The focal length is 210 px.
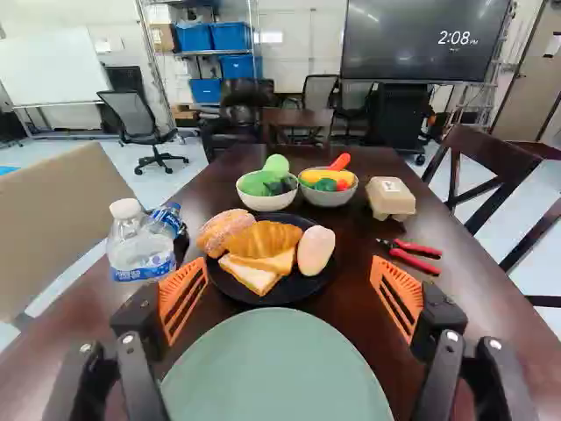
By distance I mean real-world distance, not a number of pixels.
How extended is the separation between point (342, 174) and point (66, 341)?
0.629 metres

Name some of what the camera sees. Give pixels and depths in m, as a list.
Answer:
- bun (315, 251): 0.368 m
- croissant (266, 237): 0.354 m
- black plate (302, 288): 0.355 m

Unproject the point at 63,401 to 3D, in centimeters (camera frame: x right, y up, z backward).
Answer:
(-9.0, -7.3, -7.7)

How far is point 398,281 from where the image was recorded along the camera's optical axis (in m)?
0.141

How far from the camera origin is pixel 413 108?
8.964ft

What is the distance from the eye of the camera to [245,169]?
784mm

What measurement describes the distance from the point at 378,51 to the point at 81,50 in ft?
13.575

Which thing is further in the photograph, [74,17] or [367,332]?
[74,17]

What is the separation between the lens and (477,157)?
0.644m

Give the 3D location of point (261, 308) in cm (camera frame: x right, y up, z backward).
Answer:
(-4.1, -13.3, -31.2)

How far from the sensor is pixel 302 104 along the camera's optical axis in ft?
9.054

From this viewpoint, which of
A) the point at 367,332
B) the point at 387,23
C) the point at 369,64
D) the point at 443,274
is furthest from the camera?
the point at 369,64

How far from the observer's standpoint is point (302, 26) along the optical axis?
8.943 ft

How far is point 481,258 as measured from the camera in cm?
41.1

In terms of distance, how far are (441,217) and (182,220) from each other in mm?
651

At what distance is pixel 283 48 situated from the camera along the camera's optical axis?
9.400 feet

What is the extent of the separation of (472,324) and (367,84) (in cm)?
361.1
